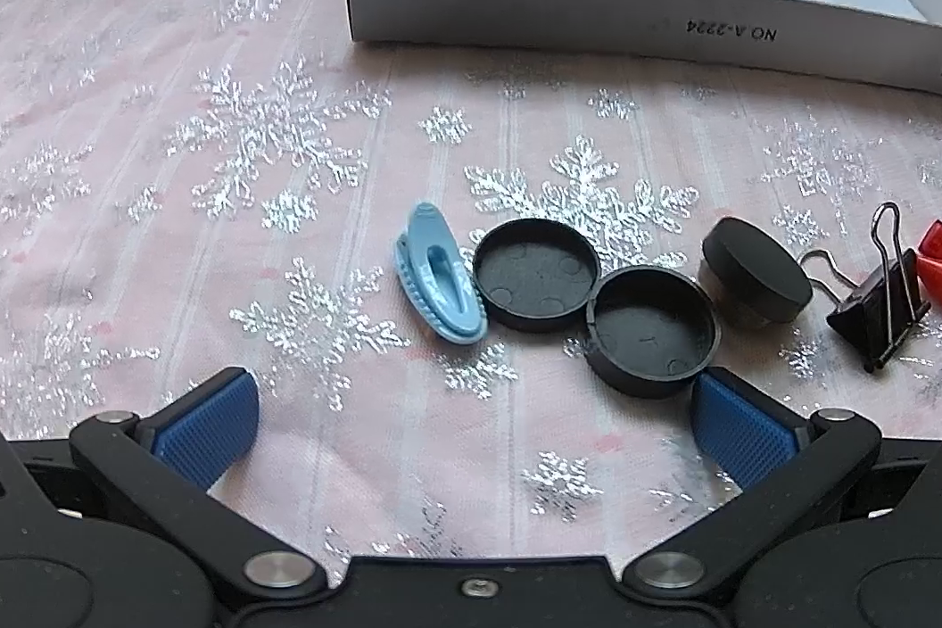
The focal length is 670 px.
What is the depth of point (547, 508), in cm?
13.3
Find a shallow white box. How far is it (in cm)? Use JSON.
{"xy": [680, 29], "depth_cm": 24.2}
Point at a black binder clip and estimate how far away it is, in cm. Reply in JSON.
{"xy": [880, 310], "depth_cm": 15.7}
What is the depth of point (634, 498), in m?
0.134
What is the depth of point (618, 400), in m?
0.152
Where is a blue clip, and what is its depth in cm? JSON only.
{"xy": [441, 285], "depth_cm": 16.7}
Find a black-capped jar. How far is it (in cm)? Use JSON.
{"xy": [756, 270], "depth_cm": 15.6}
